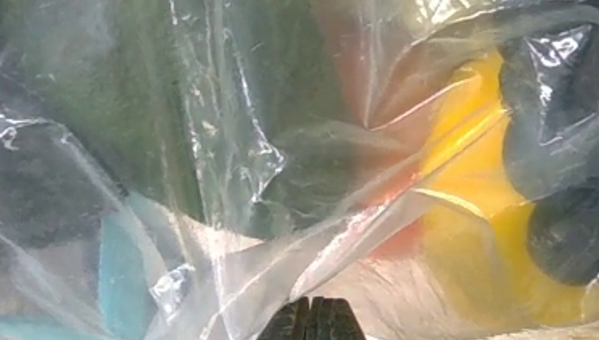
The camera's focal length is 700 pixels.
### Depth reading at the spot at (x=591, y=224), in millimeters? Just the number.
136

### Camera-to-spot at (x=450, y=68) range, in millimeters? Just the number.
138

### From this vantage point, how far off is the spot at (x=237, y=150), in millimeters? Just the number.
136

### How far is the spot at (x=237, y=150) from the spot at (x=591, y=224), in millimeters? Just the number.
72

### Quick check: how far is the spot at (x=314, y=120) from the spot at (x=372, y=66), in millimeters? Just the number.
15

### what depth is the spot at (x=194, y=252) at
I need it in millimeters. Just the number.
142

